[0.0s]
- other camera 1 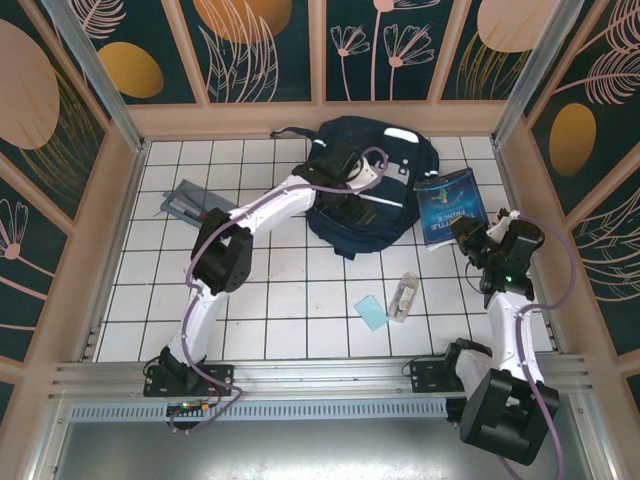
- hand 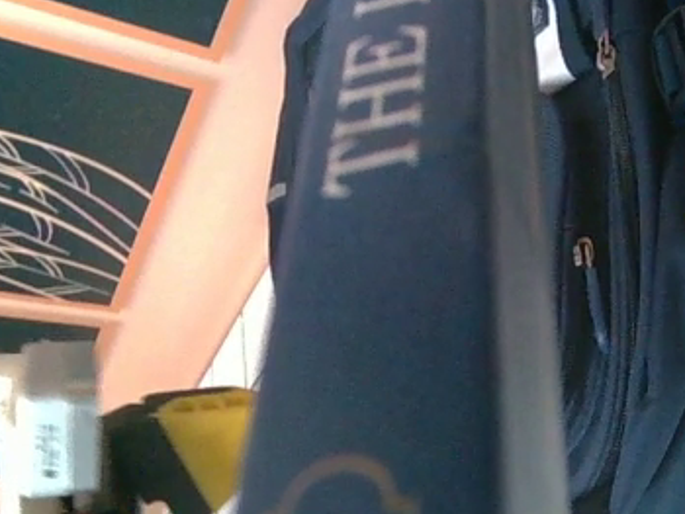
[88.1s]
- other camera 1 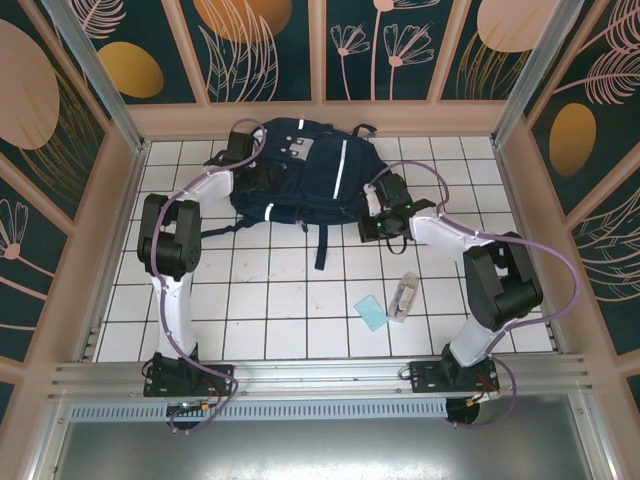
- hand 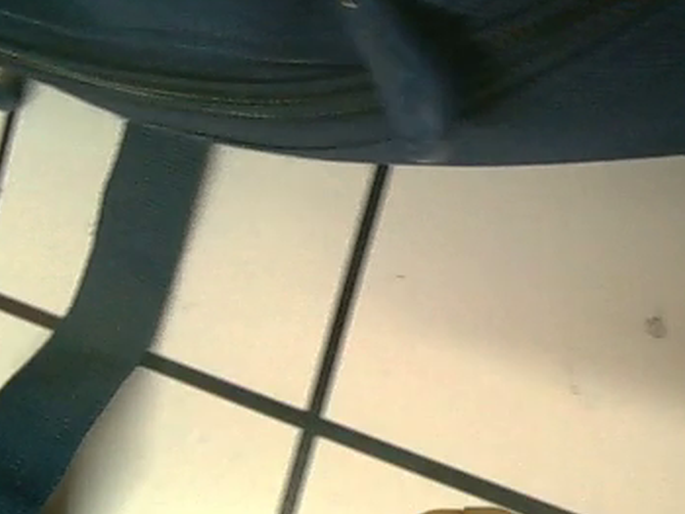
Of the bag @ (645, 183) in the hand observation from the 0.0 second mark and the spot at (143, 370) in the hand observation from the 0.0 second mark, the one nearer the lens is the bag @ (645, 183) in the hand observation from the 0.0 second mark.
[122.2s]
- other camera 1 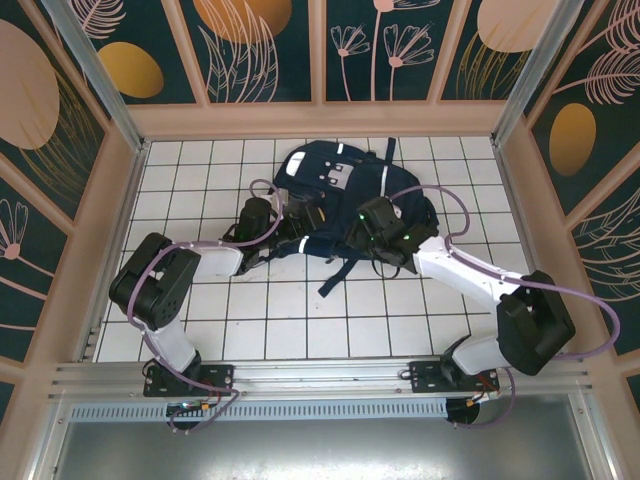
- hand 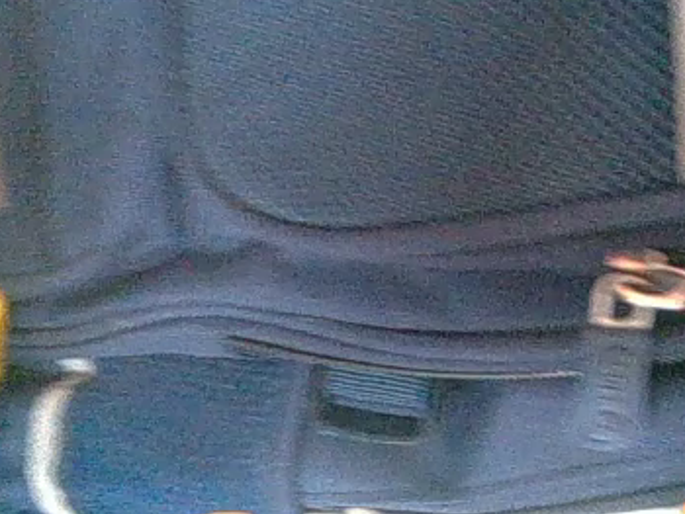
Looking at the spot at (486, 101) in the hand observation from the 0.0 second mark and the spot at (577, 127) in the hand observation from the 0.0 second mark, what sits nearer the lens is the spot at (486, 101) in the hand observation from the 0.0 second mark.
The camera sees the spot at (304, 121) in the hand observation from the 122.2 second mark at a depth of 0.15 m.
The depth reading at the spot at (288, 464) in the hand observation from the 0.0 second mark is 0.05 m.
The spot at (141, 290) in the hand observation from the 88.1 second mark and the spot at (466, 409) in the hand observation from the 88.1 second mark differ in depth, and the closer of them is the spot at (466, 409) in the hand observation from the 88.1 second mark.
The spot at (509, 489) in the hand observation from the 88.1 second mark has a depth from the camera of 0.15 m.
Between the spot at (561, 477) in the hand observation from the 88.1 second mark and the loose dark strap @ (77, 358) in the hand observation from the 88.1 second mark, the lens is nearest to the spot at (561, 477) in the hand observation from the 88.1 second mark.
